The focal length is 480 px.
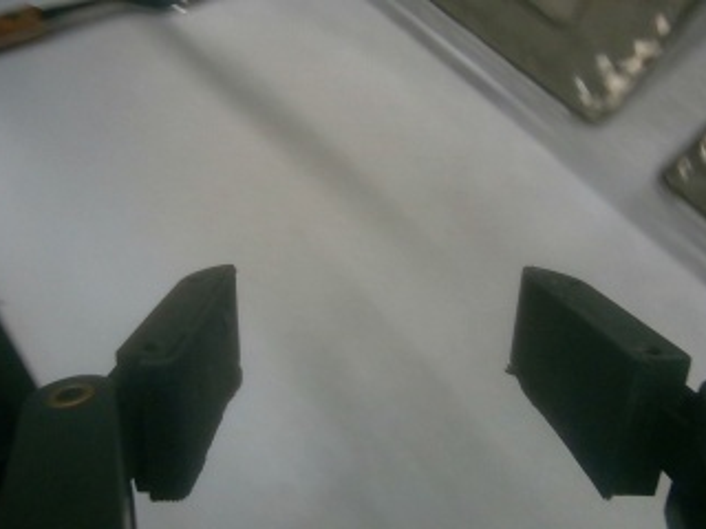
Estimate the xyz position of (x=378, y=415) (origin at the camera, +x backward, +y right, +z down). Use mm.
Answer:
(-165, 9, 52)

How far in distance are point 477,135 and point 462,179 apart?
2.5cm

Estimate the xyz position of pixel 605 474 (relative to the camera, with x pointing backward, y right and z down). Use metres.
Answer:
(-0.075, 0.039, 0.032)

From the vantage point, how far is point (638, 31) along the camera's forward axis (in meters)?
0.179

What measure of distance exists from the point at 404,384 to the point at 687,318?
0.113 metres

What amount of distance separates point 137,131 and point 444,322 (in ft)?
0.502

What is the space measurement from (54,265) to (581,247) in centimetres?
20.7

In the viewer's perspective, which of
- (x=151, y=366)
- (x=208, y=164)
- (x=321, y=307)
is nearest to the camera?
(x=151, y=366)

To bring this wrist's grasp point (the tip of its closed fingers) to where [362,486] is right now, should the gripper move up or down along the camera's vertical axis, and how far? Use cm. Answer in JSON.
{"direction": "down", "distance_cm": 6.6}

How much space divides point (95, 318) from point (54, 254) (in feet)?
0.108

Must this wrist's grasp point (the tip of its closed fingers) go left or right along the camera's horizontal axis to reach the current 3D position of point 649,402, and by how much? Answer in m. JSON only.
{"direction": "right", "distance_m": 0.038}

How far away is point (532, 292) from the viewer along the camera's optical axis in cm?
9.4

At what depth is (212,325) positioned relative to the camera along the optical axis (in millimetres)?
82

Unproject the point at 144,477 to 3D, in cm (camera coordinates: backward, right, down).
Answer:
(-6.8, -3.0, 3.1)

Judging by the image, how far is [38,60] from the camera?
0.715 feet

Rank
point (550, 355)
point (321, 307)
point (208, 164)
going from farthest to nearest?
point (208, 164)
point (321, 307)
point (550, 355)

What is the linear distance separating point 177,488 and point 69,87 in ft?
0.692

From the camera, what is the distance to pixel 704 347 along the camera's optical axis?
0.184 meters

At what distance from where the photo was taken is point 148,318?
78mm

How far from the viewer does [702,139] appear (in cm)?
18.7

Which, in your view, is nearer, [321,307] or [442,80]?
[321,307]

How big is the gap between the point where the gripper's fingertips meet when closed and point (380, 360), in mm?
67

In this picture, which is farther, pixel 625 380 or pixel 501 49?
pixel 501 49

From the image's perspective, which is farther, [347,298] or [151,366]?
[347,298]

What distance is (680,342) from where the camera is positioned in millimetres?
184

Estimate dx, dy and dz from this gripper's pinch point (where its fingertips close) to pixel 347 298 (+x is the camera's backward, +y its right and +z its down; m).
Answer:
(-0.069, -0.006, 0.006)

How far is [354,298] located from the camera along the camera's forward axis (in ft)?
0.596
